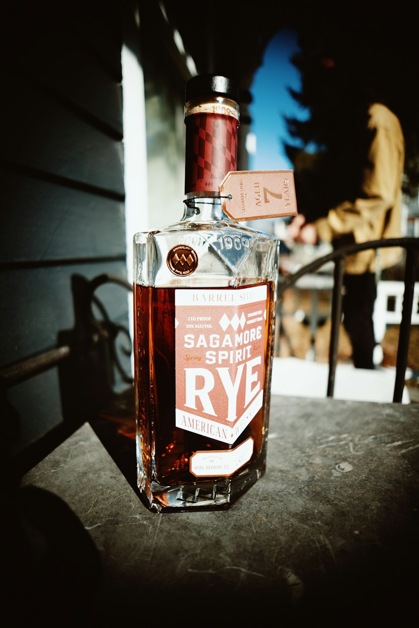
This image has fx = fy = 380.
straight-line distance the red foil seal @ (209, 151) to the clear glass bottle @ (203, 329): 11.3 cm
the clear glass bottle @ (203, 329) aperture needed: 8.9 cm
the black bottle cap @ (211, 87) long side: 3.2 cm
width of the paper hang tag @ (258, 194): 3.4 cm
